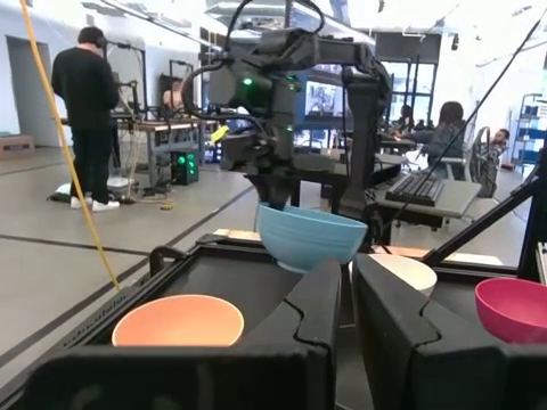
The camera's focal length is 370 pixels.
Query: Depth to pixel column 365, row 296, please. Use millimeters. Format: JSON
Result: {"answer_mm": 86}
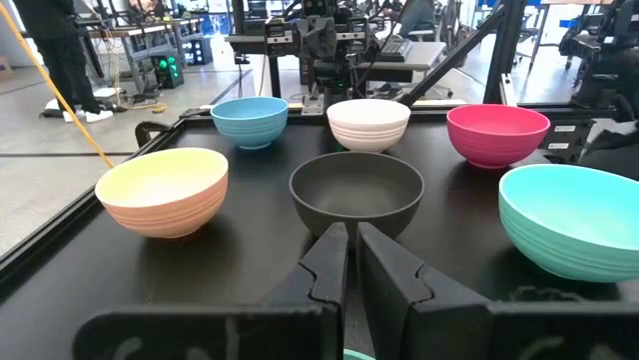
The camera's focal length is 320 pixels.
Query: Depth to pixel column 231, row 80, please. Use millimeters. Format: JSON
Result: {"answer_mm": 4329}
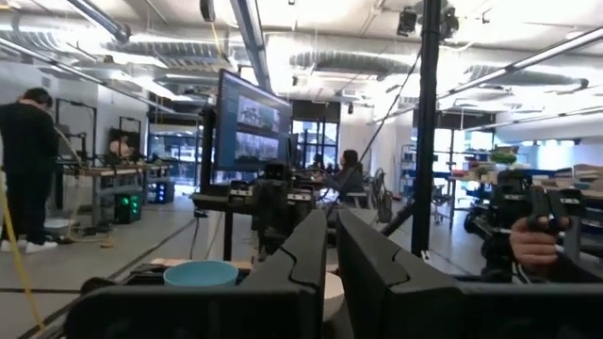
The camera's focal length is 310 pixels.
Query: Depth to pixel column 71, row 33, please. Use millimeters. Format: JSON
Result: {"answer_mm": 3724}
